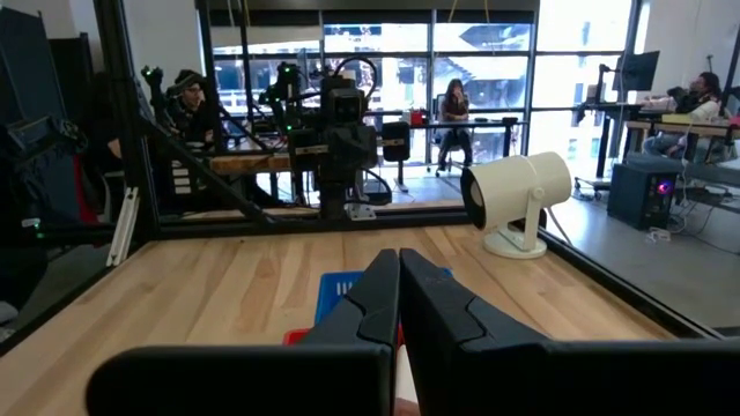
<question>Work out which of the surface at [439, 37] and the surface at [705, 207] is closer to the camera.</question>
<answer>the surface at [705, 207]</answer>
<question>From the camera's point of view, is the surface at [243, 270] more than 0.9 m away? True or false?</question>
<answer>false</answer>
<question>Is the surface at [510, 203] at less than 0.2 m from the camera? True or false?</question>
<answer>false</answer>
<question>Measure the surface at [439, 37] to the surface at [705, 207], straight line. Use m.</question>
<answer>2.85 m</answer>
